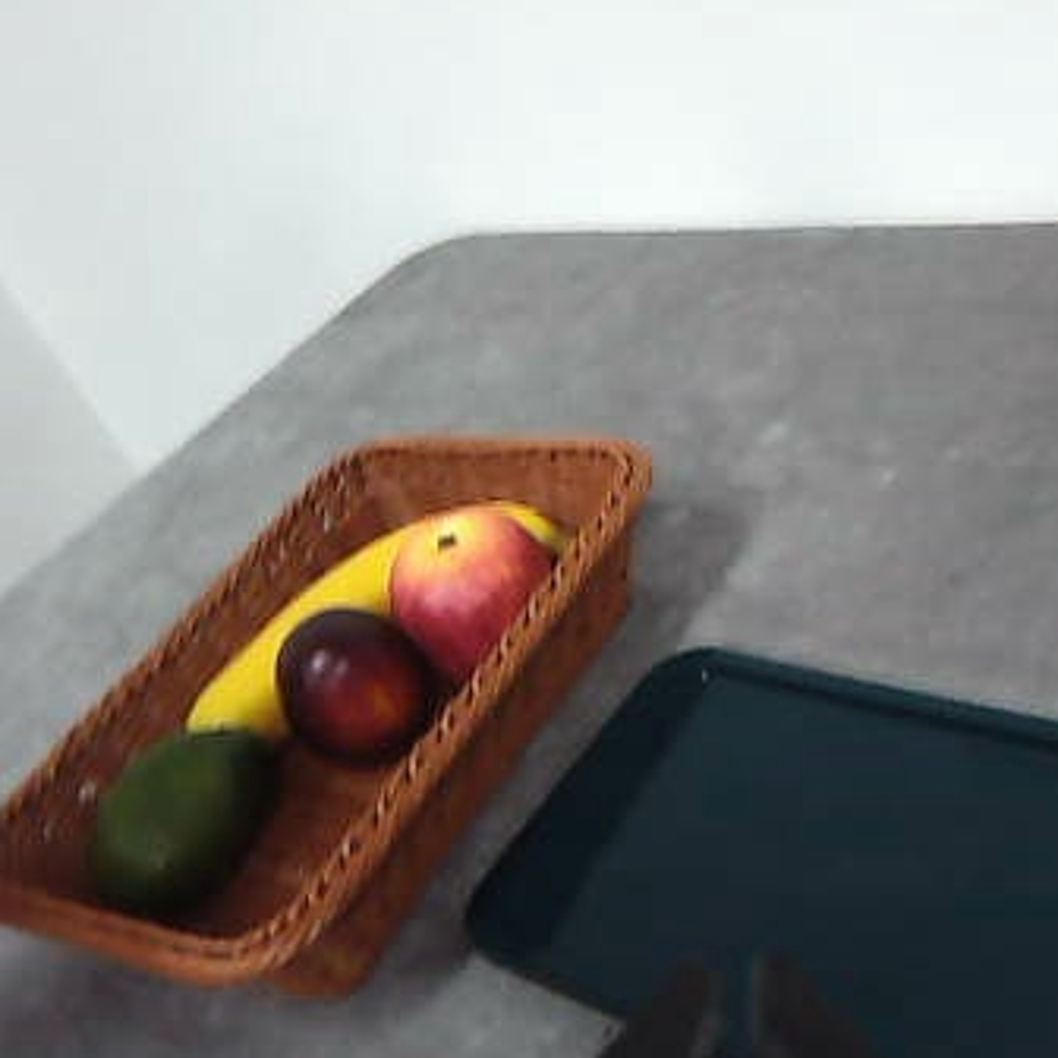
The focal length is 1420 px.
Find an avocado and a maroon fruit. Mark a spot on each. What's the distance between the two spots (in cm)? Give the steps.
Avocado: pixel (181, 813), depth ~ 56.1 cm
Maroon fruit: pixel (357, 678), depth ~ 58.4 cm
Offset in the image plane ~ 8.3 cm
Depth offset = 58.4 - 56.1 = 2.3 cm
Distance = sqrt(offset in the image plane**2 + depth offset**2) = sqrt(8.3**2 + 2.3**2) = 8.6 cm
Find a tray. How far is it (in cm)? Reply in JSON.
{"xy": [958, 889], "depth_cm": 48.1}
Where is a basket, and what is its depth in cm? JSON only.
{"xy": [543, 650], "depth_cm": 59.1}
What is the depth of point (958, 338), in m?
0.746
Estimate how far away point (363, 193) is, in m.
1.055
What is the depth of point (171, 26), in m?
1.021
